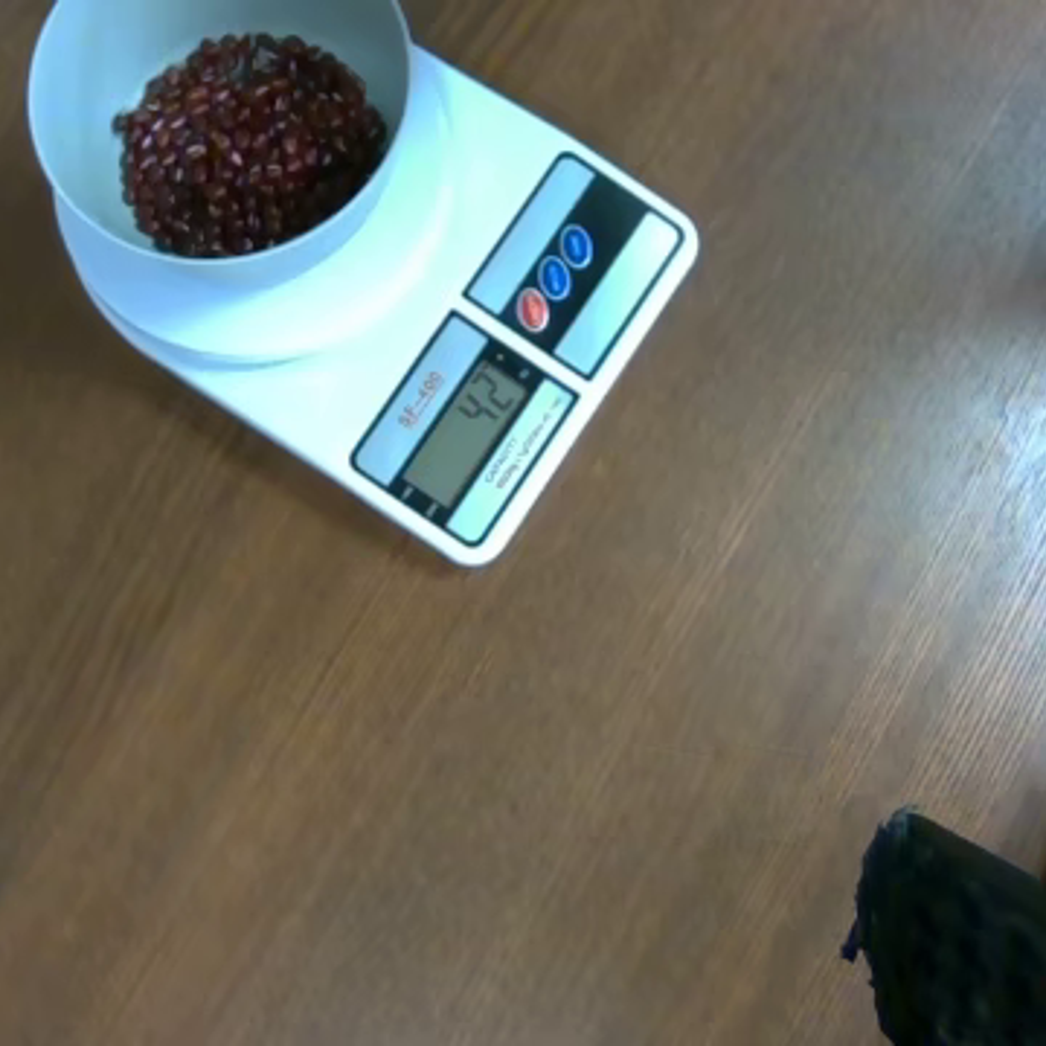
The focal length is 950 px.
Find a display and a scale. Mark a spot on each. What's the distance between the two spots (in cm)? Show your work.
Display: pixel (489, 396), depth ≈ 33.8 cm
Scale: pixel (446, 344), depth ≈ 33.9 cm
Gap across the image ≈ 2.4 cm
Depth gap = 33.9 − 33.8 = 0.1 cm
Total distance = √(gap across the image² + depth gap²) = √(2.4² + 0.1²) = 2.4 cm
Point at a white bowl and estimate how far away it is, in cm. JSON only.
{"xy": [82, 71], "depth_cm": 30.9}
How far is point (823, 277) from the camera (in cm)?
35.8
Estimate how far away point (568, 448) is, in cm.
33.8
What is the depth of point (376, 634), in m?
0.346
